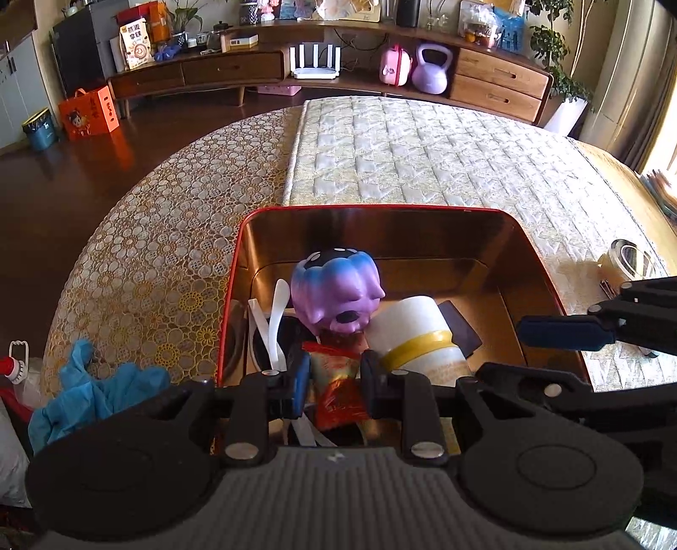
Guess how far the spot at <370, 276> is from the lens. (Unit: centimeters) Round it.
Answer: I'd say 17 cm.
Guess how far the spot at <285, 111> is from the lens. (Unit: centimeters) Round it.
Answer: I'd say 42 cm.
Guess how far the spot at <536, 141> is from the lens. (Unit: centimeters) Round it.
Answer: I'd say 42 cm.
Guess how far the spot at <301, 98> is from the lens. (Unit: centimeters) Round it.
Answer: I'd say 158 cm.
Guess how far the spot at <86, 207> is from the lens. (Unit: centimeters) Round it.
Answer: I'd say 106 cm.
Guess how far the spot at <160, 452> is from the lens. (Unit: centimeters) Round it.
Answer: I'd say 5 cm.
